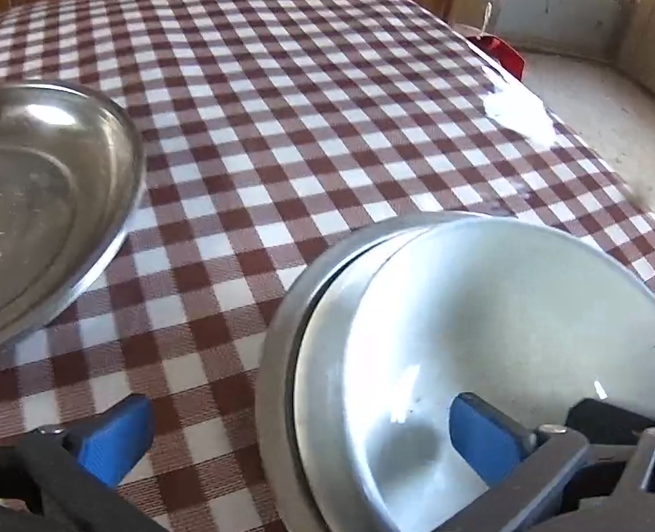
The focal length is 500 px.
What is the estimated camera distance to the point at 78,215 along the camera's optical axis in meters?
0.225

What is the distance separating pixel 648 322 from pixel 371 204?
16.1 centimetres

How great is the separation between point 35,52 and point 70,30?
0.149 ft

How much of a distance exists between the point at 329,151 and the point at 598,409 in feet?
0.700

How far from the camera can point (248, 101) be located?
324 millimetres

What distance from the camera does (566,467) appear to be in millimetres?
77

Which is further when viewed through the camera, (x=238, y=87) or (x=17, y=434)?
(x=238, y=87)

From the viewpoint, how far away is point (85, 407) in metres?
0.169

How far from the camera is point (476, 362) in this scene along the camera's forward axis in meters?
0.162

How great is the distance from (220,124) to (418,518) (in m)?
0.254

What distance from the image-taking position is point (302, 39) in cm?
40.6

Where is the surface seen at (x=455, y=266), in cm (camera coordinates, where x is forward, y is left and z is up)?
(15.4, -4.0, 0.0)

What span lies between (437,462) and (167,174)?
203 mm

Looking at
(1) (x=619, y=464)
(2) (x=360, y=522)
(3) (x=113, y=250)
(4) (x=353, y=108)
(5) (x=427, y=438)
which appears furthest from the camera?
(4) (x=353, y=108)

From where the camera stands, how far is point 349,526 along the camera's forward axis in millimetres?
101

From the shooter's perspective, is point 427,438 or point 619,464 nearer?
point 619,464

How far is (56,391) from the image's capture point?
6.72 inches

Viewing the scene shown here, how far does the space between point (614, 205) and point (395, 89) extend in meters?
0.183

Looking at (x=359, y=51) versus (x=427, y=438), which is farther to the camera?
(x=359, y=51)

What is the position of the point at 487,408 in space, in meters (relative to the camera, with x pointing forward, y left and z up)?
(0.122, -0.042, -0.037)

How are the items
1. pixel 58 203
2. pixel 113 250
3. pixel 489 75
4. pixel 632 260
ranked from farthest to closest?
1. pixel 489 75
2. pixel 632 260
3. pixel 58 203
4. pixel 113 250

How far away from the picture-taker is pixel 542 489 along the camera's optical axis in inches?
2.80

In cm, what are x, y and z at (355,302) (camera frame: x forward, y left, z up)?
(13.4, -0.8, -1.0)
